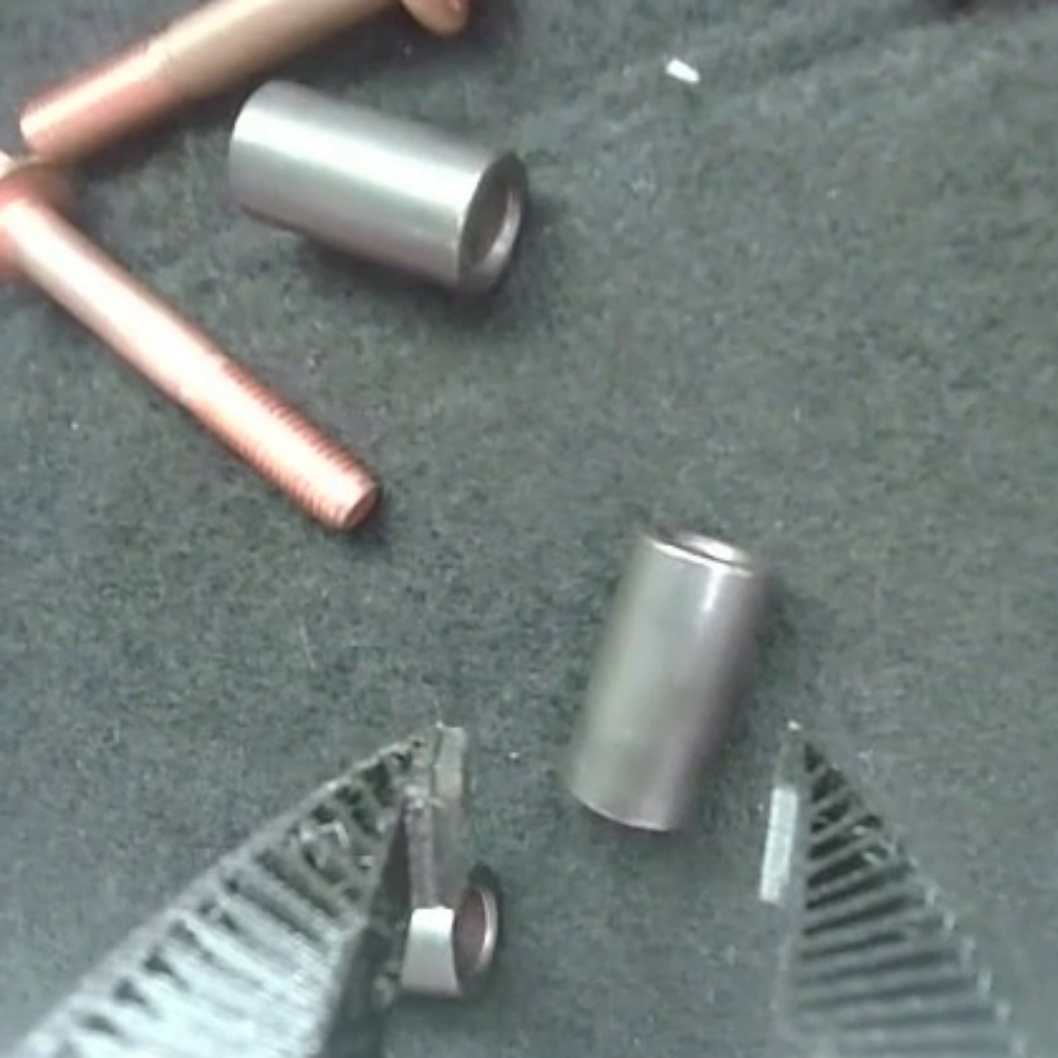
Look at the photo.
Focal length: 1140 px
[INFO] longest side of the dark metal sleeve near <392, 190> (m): 0.040
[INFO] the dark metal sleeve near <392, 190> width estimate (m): 0.019
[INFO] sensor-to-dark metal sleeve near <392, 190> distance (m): 0.147
